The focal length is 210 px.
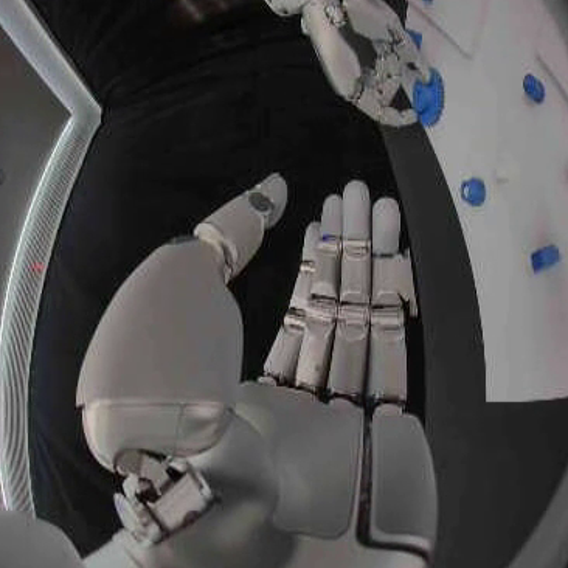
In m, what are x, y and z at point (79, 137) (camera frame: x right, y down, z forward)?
(-1.411, -0.818, 0.877)

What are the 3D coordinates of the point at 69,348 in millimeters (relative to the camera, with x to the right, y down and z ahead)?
(-893, 248, 583)

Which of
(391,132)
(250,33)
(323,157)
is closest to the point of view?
(391,132)

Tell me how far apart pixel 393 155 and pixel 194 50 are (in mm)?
1365

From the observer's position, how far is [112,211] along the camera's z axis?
747 mm

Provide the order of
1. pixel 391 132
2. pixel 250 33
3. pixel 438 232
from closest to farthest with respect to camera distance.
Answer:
pixel 438 232 → pixel 391 132 → pixel 250 33

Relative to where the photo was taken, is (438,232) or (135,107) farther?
(135,107)

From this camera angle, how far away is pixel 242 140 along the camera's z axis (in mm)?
742

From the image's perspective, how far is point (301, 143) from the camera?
69.1cm

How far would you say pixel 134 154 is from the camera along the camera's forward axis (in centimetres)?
83.5

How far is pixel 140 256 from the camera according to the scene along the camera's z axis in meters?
0.665

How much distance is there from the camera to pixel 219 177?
0.709 m

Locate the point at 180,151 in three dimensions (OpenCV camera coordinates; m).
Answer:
(-0.445, -0.469, 0.781)

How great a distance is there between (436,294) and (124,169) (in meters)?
1.258

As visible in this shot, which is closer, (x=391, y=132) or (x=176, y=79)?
(x=391, y=132)

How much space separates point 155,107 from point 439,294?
1.447 metres

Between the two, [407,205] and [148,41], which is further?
[148,41]

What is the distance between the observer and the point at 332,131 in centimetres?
68.2

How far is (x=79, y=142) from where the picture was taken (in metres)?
0.885

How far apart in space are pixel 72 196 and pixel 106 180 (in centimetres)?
38.4

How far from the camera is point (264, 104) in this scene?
2.566 ft

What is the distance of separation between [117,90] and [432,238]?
75.11 inches

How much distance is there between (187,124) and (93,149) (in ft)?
2.825
